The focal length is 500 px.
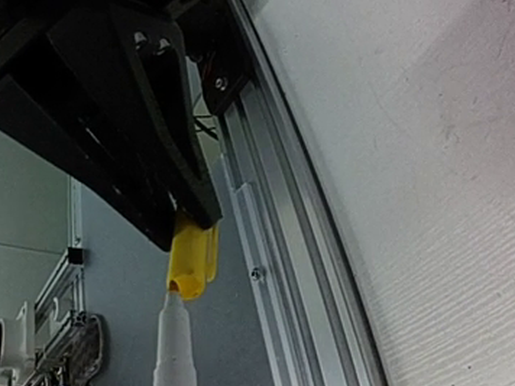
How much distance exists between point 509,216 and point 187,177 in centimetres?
19.2

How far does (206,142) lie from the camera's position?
51.8cm

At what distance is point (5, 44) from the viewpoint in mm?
126

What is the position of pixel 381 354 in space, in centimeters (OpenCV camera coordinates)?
(8.2, 10.4, 30.8)

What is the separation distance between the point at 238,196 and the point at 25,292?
1905 mm

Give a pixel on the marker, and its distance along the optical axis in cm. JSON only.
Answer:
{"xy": [177, 365], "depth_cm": 10.7}

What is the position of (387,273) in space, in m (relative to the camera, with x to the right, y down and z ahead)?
(0.086, 0.053, 0.319)

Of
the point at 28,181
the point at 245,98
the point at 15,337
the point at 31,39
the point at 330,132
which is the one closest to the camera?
the point at 31,39

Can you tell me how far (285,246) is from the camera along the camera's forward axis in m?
0.391

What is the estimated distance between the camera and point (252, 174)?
0.442m

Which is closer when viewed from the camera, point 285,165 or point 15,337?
point 285,165

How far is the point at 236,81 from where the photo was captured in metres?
0.475

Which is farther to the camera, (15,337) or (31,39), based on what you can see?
(15,337)

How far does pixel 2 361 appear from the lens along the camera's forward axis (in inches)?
35.64

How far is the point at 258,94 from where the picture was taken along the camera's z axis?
0.462 metres

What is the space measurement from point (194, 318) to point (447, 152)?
29.7cm

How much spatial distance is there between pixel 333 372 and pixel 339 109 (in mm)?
195

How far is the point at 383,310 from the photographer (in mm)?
314
